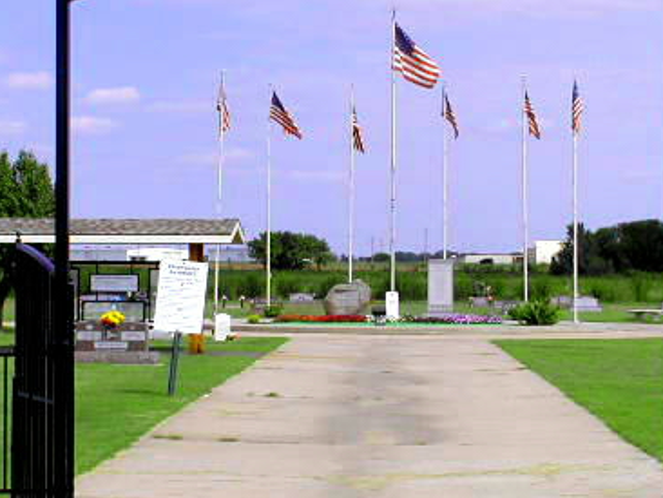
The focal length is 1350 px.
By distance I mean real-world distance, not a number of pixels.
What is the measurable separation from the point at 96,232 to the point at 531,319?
16.1m

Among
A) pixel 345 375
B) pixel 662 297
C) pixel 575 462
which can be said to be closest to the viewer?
pixel 575 462

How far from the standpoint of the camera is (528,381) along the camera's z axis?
2317cm

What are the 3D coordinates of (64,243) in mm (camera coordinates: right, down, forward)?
(-1787, -36, 9043)

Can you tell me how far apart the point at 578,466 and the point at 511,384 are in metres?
9.77

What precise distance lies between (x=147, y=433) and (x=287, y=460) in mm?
2653

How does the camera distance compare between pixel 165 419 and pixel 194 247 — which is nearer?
pixel 165 419

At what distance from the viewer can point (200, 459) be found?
13.2m

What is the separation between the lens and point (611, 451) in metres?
13.7

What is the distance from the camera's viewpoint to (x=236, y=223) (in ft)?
125

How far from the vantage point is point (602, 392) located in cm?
2095

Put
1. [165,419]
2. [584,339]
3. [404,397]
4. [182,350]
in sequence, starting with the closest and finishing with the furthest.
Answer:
[165,419], [404,397], [182,350], [584,339]

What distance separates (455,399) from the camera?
19792 millimetres

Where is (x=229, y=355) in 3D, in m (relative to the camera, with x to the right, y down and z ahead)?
(-2.29, 2.39, 30.17)

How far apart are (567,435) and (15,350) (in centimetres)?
743

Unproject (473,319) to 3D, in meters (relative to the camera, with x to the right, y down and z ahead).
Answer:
(5.06, 2.52, 47.83)

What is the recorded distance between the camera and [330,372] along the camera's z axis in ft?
83.7

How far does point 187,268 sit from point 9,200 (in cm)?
2692

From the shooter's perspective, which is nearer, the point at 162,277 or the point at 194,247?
the point at 162,277

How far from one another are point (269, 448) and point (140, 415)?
11.6ft

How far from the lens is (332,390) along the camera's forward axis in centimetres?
2148

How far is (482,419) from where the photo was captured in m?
17.0
